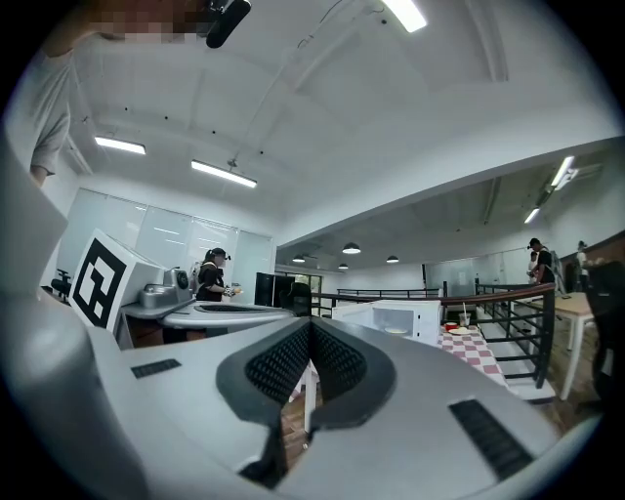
Question: Distance of the surface at (322, 224) from the lens? In feet, please. Round it.
Answer: 9 ft

Question: Report the depth value at the surface at (382, 153). In feet, please. Round it.
Answer: 6 ft

Question: How far off is the surface at (448, 217) from whoever took this picture? In feet, please. Round it.
Answer: 13 ft

Question: Which object, the surface at (272, 154) or the surface at (223, 127), has more distance to the camera?
Answer: The surface at (272, 154)

Question: The surface at (238, 270) and the surface at (279, 276): which of them is farther from the lens?
Answer: The surface at (238, 270)

